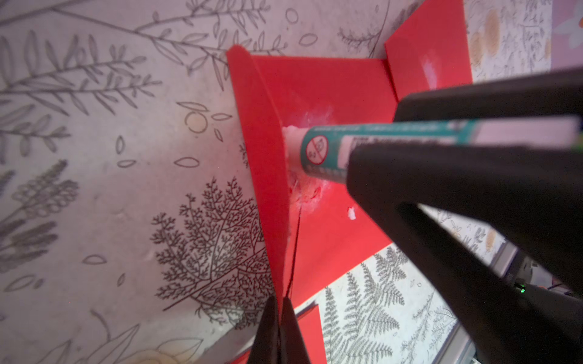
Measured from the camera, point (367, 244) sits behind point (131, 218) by 0.06 m.
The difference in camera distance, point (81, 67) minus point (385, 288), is -0.09 m.
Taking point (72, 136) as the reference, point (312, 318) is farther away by 0.05 m.
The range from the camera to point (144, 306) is 0.07 m.
